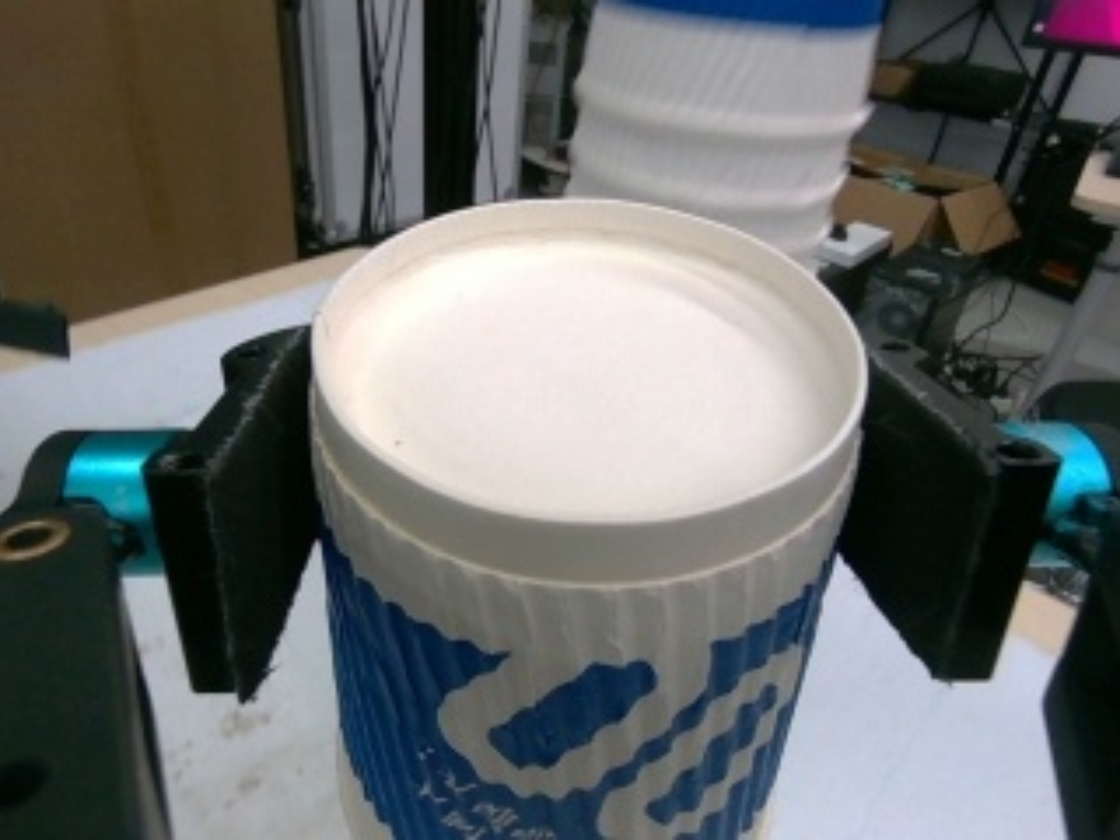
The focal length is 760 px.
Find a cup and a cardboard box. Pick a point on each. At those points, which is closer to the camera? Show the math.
Cup: pixel (589, 362), depth ≈ 8.4 cm
Cardboard box: pixel (939, 204), depth ≈ 221.4 cm
Comparison: 8.4 < 221.4
Closer: cup
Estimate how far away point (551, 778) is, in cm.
7.8
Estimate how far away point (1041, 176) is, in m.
2.33
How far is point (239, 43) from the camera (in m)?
1.84
